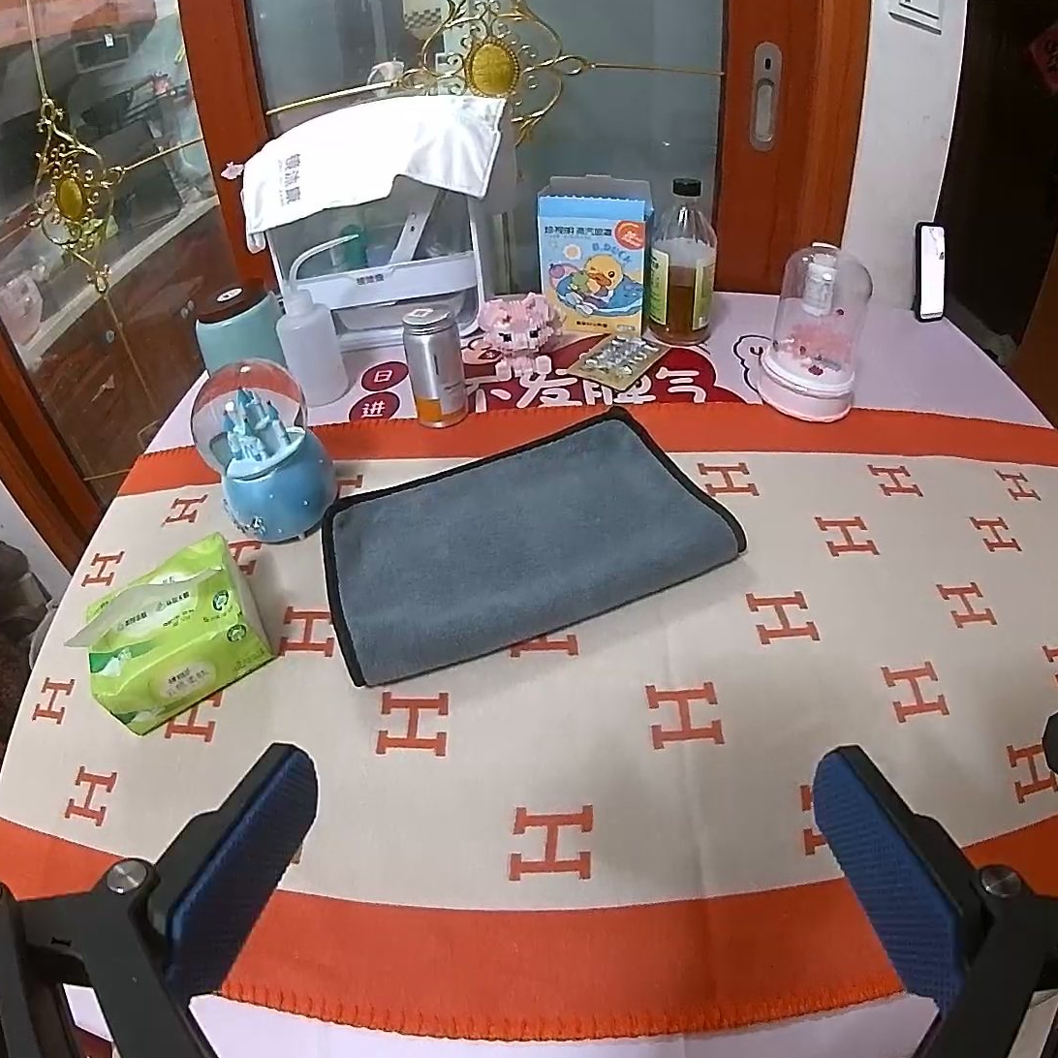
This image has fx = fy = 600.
Input: Along its longest axis, how long is the grey towel? Report lengths in inches. No need to be exact.
Output: 12 in
Input: Which is nearer to the camera, would you say: the green tissue pack or the pink dome?
Output: the green tissue pack
Input: The can or the grey towel, which one's closer?
Output: the grey towel
Input: which one closer to camera, the blue snow globe or the duck box?
Output: the blue snow globe
